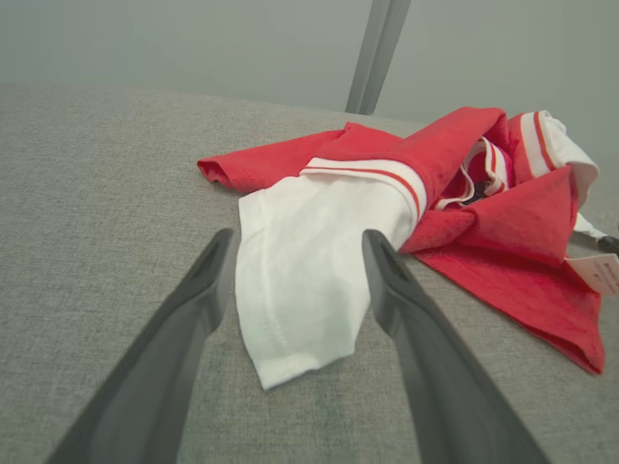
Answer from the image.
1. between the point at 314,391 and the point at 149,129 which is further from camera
The point at 149,129
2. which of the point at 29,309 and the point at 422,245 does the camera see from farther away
The point at 422,245
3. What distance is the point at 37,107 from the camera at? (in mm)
261 millimeters
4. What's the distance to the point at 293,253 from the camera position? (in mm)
157 millimeters
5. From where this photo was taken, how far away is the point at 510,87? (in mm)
684 millimeters
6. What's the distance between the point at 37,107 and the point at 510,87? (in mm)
832 millimeters
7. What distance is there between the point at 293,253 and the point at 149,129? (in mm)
192 millimeters
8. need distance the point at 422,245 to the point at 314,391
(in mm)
102 millimeters
